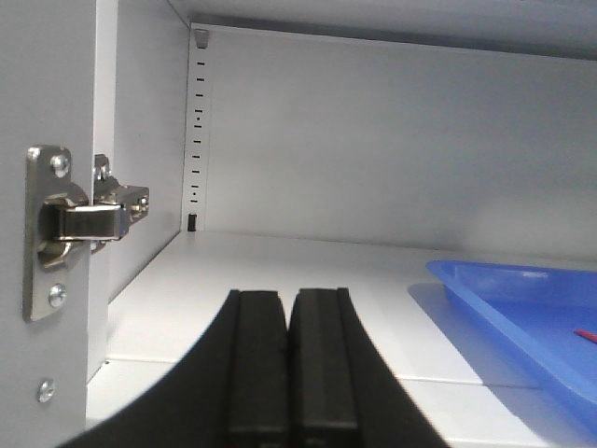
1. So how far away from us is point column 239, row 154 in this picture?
23.4 inches
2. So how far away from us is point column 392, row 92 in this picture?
23.3 inches
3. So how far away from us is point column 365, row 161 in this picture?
23.7 inches
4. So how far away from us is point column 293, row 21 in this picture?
21.5 inches
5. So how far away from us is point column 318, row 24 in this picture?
21.7 inches
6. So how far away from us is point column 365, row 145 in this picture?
23.6 inches
